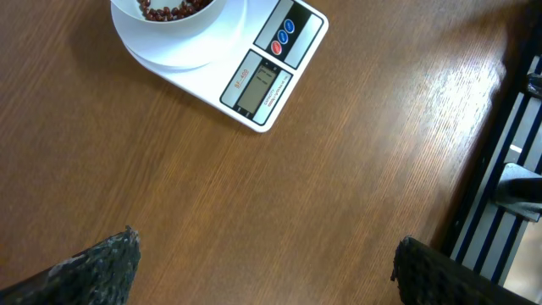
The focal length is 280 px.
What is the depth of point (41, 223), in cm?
30.3
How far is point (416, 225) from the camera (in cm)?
30.2
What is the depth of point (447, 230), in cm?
30.2
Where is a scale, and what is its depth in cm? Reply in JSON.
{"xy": [235, 63], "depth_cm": 29.7}
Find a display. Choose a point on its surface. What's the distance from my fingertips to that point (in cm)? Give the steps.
Where the fingertips would meet: at (268, 250), depth: about 9.5 cm
Display: at (260, 84), depth: about 29.9 cm
Forward = object depth - fingertip depth = 29.9 - 9.5 = 20.4 cm
Right of the fingertips: about -1.1 cm
Down from the fingertips: about -10.8 cm
Total distance = sqrt(forward^2 + right^2 + down^2) = sqrt(20.4^2 + (-1.1)^2 + (-10.8)^2) = 23.1 cm
